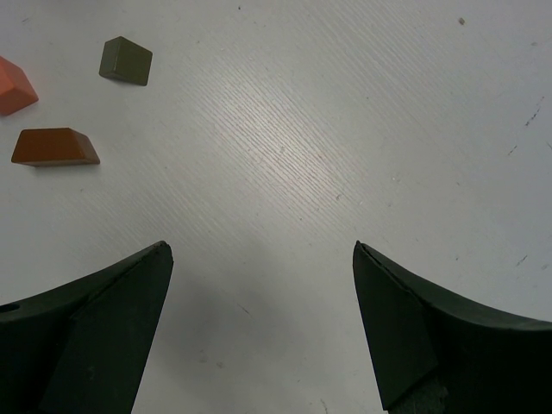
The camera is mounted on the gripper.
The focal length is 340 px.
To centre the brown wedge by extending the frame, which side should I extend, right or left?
Left
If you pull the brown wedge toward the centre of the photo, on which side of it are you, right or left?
Right
